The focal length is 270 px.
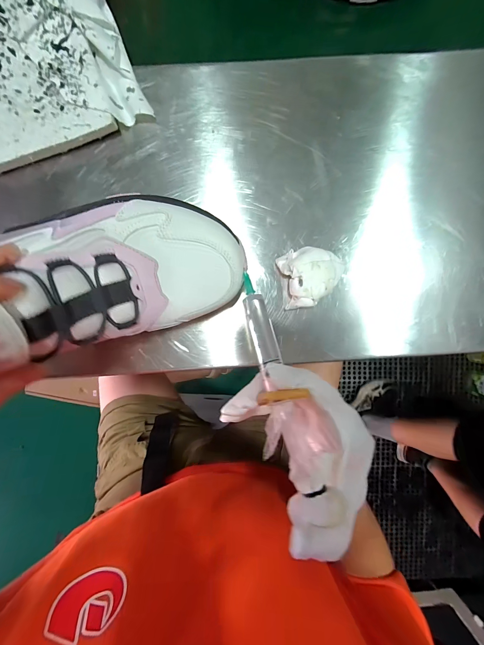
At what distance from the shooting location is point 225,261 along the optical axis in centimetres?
19.8

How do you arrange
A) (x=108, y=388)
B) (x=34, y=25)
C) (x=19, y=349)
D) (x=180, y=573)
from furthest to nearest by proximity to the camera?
1. (x=108, y=388)
2. (x=34, y=25)
3. (x=180, y=573)
4. (x=19, y=349)

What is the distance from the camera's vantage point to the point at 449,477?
844 millimetres

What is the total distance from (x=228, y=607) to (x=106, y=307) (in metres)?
0.212

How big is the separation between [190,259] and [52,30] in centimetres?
25.1

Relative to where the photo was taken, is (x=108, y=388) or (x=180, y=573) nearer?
(x=180, y=573)

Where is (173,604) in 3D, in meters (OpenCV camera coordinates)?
(-0.044, 0.182, 0.177)

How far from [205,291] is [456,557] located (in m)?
1.476

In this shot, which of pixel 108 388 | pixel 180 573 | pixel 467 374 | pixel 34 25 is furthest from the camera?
pixel 467 374

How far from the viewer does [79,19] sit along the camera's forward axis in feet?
0.778

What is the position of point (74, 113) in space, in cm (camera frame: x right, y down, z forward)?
(-15.0, -18.7, 24.5)

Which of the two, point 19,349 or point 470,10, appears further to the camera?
point 470,10

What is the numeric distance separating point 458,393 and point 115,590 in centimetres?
123.6

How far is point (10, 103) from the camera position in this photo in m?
0.245

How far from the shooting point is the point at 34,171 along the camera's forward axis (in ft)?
0.865

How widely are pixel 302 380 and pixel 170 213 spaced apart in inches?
5.79

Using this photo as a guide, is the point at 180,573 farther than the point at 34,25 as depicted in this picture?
No

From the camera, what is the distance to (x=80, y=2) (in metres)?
0.235

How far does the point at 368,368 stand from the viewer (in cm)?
102.9

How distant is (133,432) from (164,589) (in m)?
0.308

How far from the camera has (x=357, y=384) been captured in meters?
1.032

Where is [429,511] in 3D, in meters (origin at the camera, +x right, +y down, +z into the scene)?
(0.719, 0.725, 1.049)

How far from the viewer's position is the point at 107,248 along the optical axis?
18.2 cm
